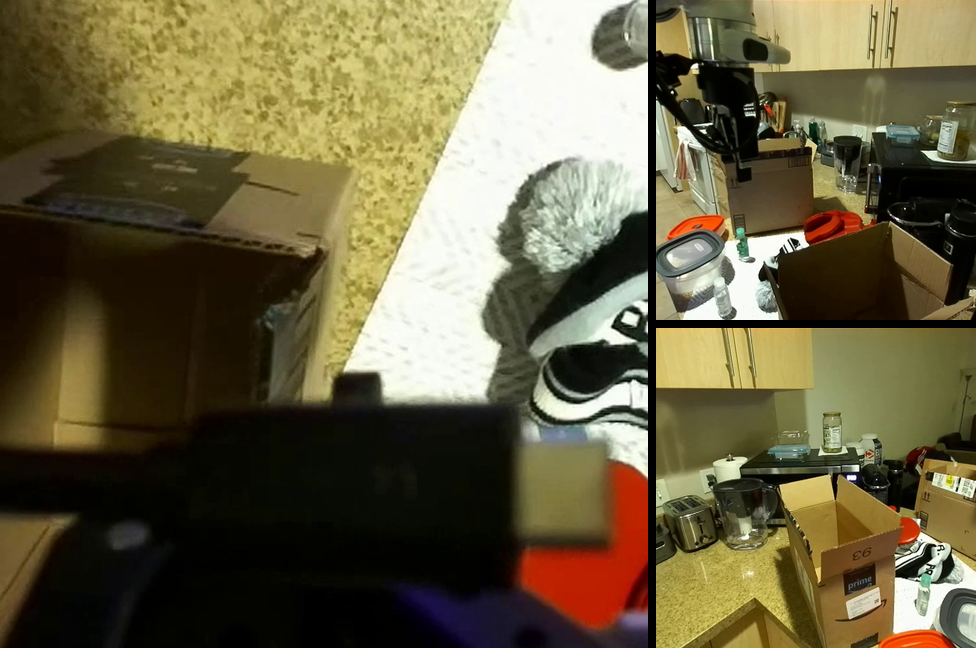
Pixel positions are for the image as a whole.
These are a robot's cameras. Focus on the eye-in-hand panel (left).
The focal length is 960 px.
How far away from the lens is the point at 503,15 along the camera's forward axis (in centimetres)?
53.1

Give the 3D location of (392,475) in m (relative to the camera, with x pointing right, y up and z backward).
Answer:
(0.008, -0.017, -0.106)

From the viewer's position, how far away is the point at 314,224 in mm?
390

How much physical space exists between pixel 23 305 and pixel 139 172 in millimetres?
129

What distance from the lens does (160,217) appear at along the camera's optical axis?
1.198ft

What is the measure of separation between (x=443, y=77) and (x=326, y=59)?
0.219ft

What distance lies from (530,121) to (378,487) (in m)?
0.476

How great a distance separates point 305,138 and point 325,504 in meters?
0.470

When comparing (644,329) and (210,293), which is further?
(210,293)

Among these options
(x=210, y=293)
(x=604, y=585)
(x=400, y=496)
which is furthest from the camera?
(x=210, y=293)

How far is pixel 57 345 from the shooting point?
0.593 meters

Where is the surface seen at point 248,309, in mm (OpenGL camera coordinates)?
(-43, 9, -584)

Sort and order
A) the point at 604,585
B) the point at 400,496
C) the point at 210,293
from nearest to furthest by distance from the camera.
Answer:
the point at 400,496 < the point at 604,585 < the point at 210,293

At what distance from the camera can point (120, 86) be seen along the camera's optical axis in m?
0.556

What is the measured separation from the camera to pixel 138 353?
0.597m

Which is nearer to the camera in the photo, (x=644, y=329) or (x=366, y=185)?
(x=644, y=329)

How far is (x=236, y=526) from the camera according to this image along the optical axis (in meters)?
0.108

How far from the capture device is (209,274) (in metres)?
0.580

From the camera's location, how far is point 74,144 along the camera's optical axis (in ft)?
1.677

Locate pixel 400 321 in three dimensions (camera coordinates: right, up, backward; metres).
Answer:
(0.048, 0.002, -0.588)

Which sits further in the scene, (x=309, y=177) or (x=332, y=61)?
(x=332, y=61)

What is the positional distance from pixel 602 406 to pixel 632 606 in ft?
0.383

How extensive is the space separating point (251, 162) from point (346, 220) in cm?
6.1
